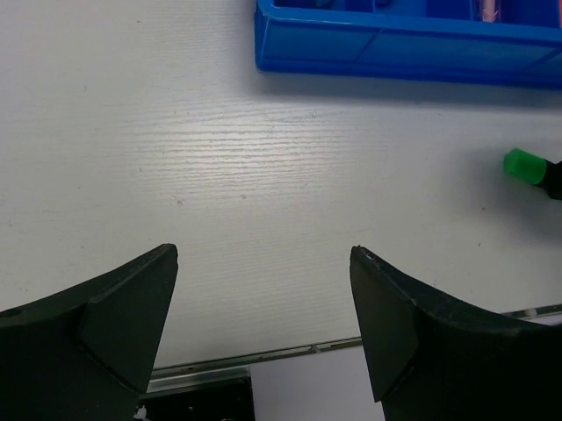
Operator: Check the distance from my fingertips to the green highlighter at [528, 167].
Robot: 12.0 inches
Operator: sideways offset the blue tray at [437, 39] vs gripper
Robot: right 5.1 inches
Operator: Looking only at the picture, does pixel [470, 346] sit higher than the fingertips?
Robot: no
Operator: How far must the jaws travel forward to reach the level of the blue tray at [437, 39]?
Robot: 7.3 inches
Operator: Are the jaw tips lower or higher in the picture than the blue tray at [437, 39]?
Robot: lower
